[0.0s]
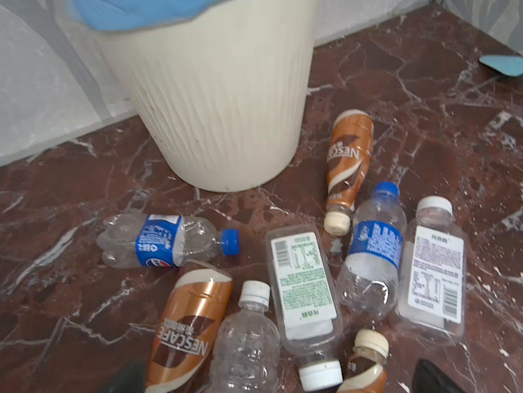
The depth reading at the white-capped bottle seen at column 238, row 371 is 243 mm.
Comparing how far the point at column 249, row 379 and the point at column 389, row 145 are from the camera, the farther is the point at column 389, row 145.
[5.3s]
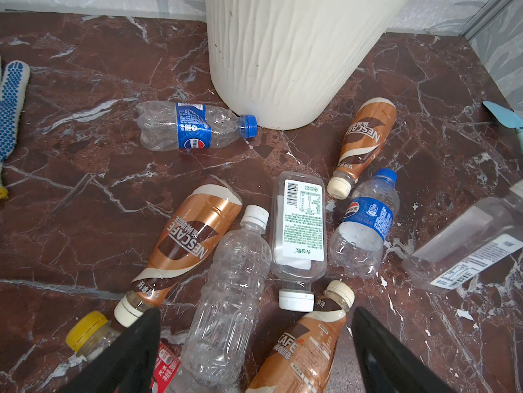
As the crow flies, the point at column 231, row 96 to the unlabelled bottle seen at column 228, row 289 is 251 mm.
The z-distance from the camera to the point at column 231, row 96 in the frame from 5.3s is 328 mm.
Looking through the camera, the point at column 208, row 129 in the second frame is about 281 mm away.
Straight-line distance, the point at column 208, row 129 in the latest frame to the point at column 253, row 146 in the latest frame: 85 mm.
